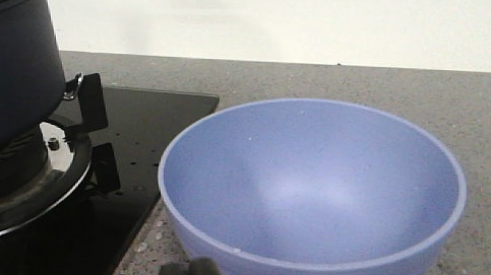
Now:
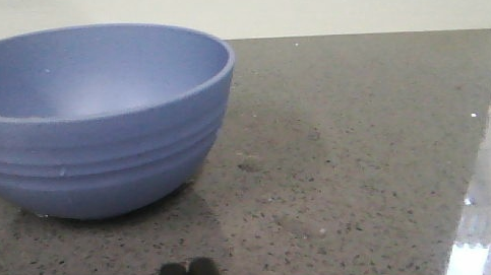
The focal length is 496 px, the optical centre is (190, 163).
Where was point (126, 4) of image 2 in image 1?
[310, 24]
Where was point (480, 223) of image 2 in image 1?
out of view
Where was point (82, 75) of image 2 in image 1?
[281, 143]
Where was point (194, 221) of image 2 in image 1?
out of view
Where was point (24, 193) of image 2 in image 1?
out of view
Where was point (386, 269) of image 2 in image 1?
out of view
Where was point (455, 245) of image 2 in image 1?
out of view
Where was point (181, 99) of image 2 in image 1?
[415, 255]
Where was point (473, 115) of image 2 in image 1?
out of view
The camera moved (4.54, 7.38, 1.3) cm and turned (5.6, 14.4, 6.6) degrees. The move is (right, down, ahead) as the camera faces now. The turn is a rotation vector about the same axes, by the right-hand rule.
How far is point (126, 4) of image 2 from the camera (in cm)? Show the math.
In image 1: (310, 24)
Lens distortion: small
Without the rotation = (310, 24) rotated by (-5.6, -14.4, -6.6) degrees = (169, 73)
Parallax in y = 73 - 4 = 69 px
Pixels from centre = 73 - 163 = -90 px
Depth = (focal length * move down - pixels from centre * move ahead) / parallax = (496 * 7.38 - (-90) * 1.3) / 69 = (3660.48 - (-117)) / 69 = 3777.48 / 69 = 54.7 cm
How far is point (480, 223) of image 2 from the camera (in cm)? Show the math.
In image 1: out of view, so can't triangulate
Depth ≈ 23.7 cm
